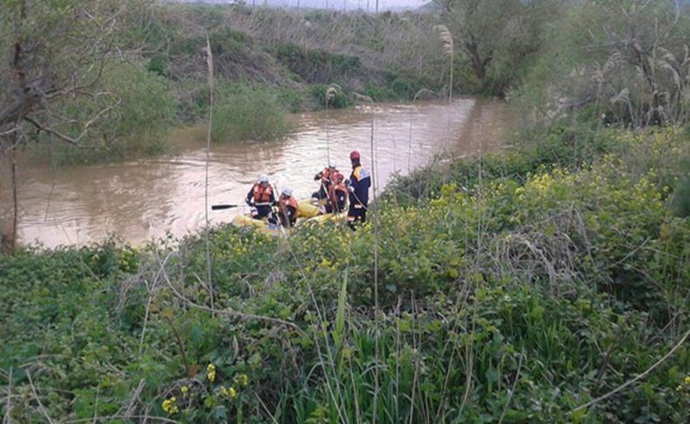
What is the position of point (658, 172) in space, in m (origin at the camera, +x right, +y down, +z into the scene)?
(3.03, -0.38, 6.37)

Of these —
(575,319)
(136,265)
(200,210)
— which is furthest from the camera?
(200,210)

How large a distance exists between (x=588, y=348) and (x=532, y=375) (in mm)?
450

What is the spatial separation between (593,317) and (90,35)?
24.0 feet

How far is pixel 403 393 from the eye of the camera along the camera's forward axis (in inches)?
119

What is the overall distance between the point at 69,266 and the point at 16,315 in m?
1.90

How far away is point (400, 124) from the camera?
25203 millimetres

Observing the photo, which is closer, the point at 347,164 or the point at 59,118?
the point at 59,118

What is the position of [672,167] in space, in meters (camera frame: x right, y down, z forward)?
(2.99, -0.41, 6.04)

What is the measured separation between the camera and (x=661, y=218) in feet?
15.2

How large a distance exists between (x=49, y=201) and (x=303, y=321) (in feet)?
38.0

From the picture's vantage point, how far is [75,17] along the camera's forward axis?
8.14 meters

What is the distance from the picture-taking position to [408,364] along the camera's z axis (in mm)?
3102

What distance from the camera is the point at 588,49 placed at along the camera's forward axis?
672 inches

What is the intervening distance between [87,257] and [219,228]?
1.70 m

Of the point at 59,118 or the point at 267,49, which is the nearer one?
the point at 59,118

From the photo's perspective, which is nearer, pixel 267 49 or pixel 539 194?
pixel 539 194

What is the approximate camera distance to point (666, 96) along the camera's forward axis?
743cm

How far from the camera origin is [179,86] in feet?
90.1

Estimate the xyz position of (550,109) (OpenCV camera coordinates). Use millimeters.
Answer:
(4843, -2406, 15547)

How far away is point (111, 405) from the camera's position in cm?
312

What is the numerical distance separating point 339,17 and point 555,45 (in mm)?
25391

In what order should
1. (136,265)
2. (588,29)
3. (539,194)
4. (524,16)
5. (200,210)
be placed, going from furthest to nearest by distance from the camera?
(524,16) → (588,29) → (200,210) → (136,265) → (539,194)
